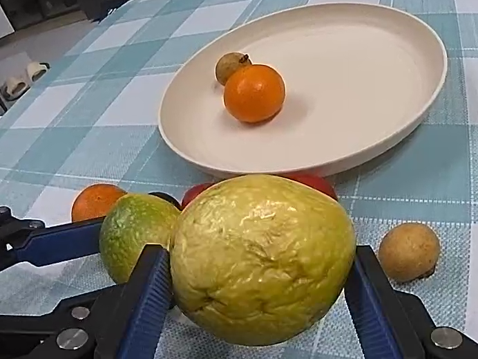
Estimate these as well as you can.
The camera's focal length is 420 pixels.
A hand sweeping in sideways from the left side of the frame would come level with which one first, the small brown fruit at (408, 250) or the yellow wrinkled fruit at (262, 247)?
the yellow wrinkled fruit
If I tell someone to run a cable straight from the camera to one object, which needs more cable, the small brown fruit at (408, 250) or the yellow wrinkled fruit at (262, 247)?
the small brown fruit
Would a gripper moving from the yellow wrinkled fruit at (262, 247) to the small brown fruit at (408, 250) need to go leftward in the frame?
no
